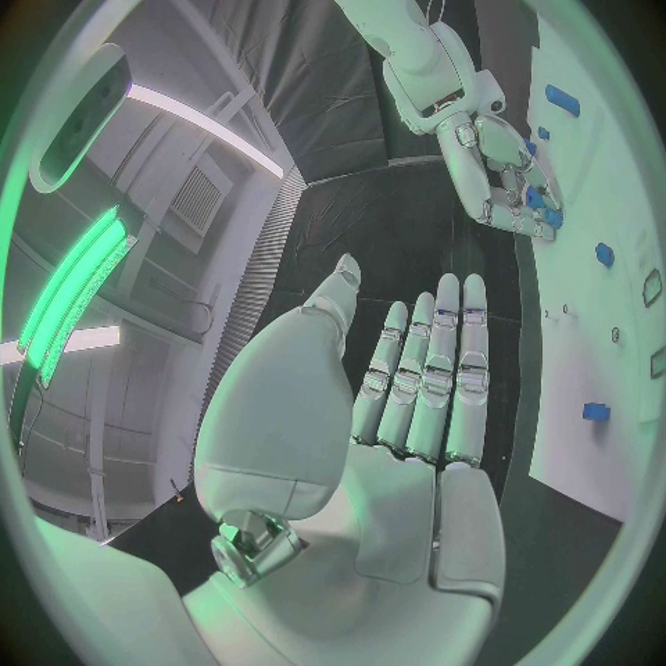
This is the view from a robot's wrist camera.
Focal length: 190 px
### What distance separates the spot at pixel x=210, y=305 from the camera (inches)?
56.5 inches.

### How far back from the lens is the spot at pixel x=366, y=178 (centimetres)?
104.9 centimetres.

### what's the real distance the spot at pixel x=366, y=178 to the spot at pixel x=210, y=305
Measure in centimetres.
150.4 centimetres.

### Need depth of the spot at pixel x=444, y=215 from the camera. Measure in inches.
29.2 inches.

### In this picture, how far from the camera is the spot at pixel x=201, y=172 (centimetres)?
129.3 centimetres.

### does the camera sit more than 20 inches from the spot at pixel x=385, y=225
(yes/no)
Yes.

